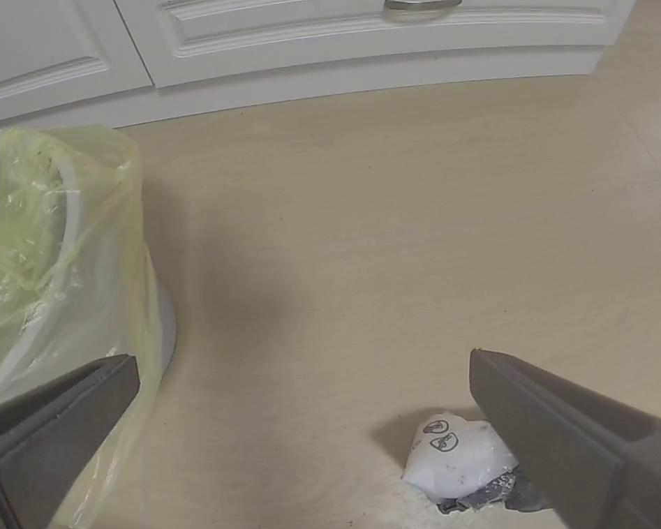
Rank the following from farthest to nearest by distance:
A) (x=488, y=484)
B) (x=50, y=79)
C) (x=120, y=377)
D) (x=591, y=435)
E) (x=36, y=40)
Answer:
(x=50, y=79)
(x=36, y=40)
(x=488, y=484)
(x=120, y=377)
(x=591, y=435)

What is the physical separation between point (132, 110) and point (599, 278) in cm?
73.3

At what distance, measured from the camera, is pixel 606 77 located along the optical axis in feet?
1.852

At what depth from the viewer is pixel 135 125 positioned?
1.763ft

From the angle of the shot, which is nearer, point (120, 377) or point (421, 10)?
point (120, 377)

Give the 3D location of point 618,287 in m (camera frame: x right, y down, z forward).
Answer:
(0.375, 0.047, 0.415)

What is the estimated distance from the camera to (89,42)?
364 mm

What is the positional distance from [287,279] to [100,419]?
0.361 meters

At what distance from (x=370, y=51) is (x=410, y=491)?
544mm

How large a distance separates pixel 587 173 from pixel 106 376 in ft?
2.031

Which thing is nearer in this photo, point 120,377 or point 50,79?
point 120,377

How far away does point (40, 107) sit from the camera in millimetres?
445

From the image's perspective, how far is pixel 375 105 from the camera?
1.765 ft

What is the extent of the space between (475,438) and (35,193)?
0.403m

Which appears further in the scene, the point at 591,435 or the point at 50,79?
the point at 50,79

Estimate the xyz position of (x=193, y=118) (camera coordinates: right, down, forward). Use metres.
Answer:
(-0.227, -0.235, 0.538)

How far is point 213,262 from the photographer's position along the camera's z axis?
0.445 meters

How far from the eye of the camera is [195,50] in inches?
16.38

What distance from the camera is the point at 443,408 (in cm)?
37.7

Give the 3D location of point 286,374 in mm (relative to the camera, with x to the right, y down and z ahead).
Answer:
(-46, 120, 394)

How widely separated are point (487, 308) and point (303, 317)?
8.34 inches

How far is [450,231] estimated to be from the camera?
45.2cm

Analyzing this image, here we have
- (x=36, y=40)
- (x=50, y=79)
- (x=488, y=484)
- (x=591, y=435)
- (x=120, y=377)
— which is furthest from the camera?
(x=50, y=79)
